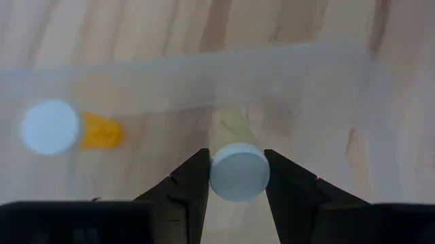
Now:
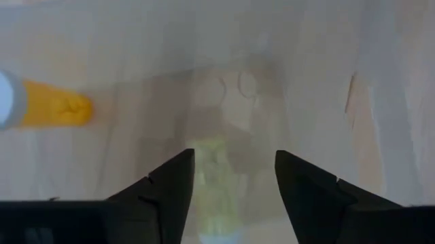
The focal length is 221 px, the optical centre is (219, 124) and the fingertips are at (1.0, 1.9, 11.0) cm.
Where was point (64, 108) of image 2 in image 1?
[99, 132]
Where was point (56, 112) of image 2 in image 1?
[92, 136]
